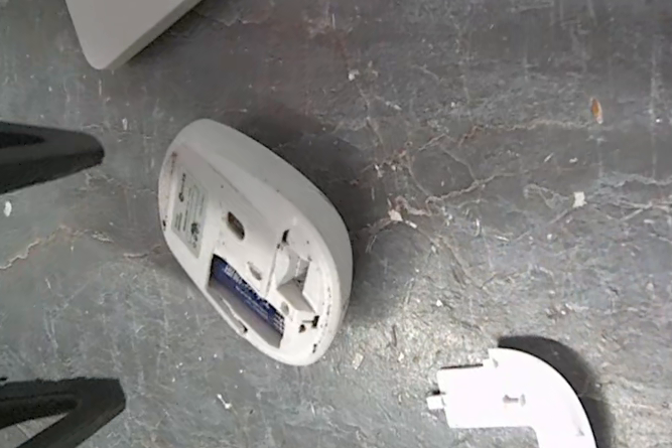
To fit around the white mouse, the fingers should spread 0.06 meters.
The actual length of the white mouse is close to 0.09 meters.
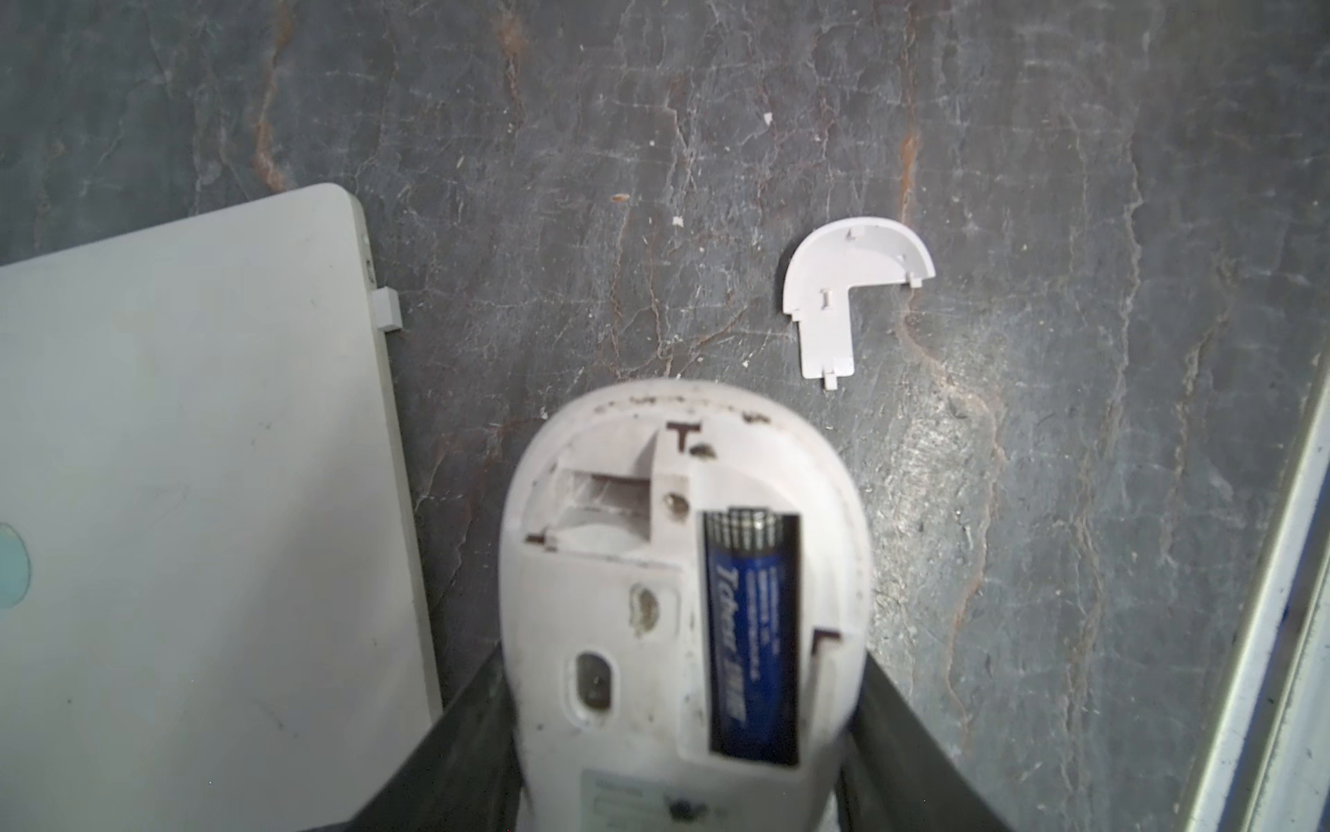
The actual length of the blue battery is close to 0.04 meters.
